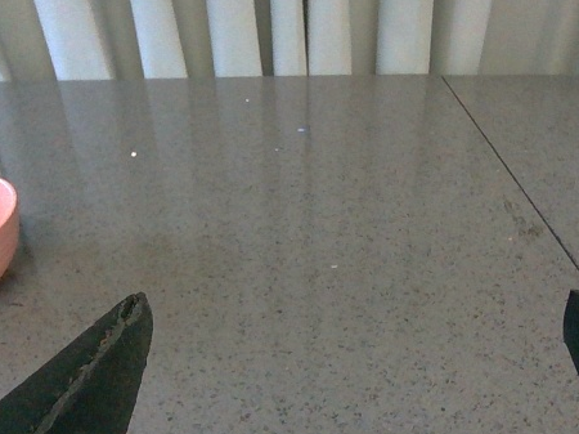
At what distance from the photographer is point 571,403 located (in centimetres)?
25.9

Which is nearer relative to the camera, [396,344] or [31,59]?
[396,344]

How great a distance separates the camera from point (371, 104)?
610 millimetres

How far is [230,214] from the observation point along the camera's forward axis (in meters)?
0.418

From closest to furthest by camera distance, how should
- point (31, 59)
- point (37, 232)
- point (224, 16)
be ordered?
1. point (37, 232)
2. point (224, 16)
3. point (31, 59)

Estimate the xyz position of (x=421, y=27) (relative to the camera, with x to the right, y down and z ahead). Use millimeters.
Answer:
(177, -254, 668)

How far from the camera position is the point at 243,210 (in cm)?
42.2

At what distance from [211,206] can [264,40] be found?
1.172ft

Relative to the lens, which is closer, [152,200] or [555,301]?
[555,301]

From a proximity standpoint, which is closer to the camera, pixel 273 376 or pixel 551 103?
pixel 273 376

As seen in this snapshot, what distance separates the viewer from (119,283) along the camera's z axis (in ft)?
1.142

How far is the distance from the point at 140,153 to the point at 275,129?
145 mm

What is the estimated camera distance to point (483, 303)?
32.2 cm

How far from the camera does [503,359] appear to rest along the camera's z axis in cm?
28.4

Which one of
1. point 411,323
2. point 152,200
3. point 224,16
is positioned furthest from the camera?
point 224,16

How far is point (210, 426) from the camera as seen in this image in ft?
0.841

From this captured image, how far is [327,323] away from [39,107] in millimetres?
497

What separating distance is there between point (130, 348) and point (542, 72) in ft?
2.591

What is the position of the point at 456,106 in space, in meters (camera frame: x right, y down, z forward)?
(0.200, -0.133, 0.602)

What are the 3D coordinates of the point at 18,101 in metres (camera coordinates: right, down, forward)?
(-0.342, -0.146, 0.643)

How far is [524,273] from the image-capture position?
345 millimetres

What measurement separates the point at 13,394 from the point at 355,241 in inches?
12.59

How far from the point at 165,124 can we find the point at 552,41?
54.5 centimetres
